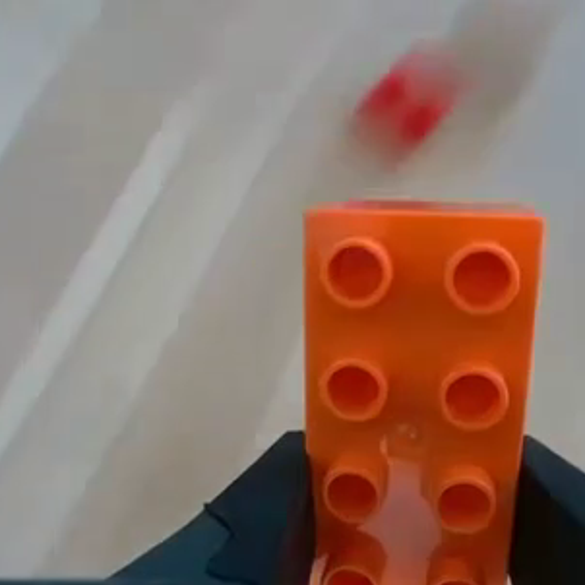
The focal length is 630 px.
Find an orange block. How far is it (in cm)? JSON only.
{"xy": [419, 268], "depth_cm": 8.3}
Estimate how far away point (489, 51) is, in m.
0.311
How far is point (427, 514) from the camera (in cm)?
9.1
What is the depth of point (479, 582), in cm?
9.0
